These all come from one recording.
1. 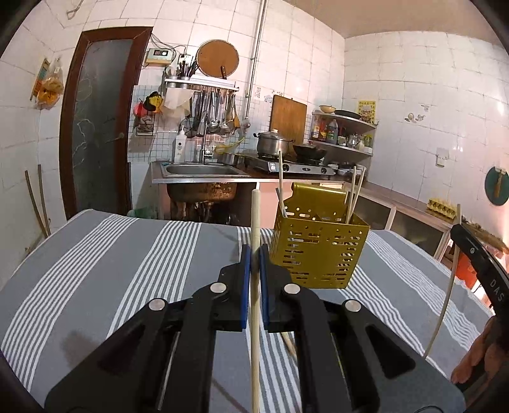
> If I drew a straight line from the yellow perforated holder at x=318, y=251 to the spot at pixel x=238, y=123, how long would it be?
~144 centimeters
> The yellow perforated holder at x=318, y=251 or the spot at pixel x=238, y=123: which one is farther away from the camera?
the spot at pixel x=238, y=123
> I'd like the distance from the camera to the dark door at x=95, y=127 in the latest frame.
~104 centimeters
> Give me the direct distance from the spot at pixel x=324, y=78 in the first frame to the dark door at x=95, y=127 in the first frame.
~237 centimeters
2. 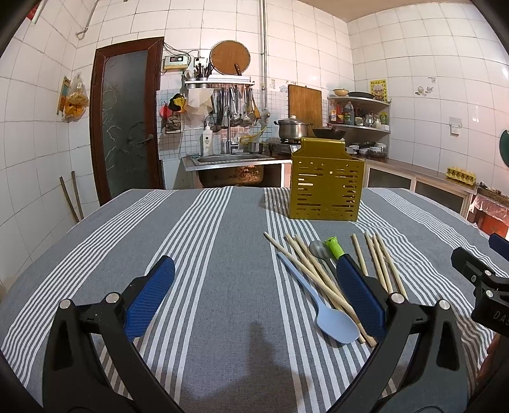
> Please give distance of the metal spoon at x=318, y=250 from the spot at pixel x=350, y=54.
~286 centimeters
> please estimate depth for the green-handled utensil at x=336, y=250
~27 centimeters
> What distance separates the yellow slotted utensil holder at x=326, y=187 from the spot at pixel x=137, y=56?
~182 centimeters
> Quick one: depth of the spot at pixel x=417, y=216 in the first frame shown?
~106 centimeters
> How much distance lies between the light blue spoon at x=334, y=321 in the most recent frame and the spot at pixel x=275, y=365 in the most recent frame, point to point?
~7 centimeters
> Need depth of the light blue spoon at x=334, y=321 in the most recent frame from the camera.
~16 centimeters
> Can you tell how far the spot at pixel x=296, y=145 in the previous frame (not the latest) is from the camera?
~164 centimeters
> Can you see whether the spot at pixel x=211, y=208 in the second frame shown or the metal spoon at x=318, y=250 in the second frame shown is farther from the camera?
the spot at pixel x=211, y=208 in the second frame shown
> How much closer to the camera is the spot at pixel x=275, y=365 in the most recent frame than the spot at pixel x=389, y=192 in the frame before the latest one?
138 centimeters
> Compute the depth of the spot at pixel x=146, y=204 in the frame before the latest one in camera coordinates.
~143 centimeters
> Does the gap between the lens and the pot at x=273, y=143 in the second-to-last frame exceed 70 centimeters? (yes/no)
yes
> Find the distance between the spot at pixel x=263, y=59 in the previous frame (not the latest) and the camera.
~148 centimeters
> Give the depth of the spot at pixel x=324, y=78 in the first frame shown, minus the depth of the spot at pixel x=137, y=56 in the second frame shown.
79 centimeters
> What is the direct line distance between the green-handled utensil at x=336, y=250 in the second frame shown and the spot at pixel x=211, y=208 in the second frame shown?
~29 centimeters
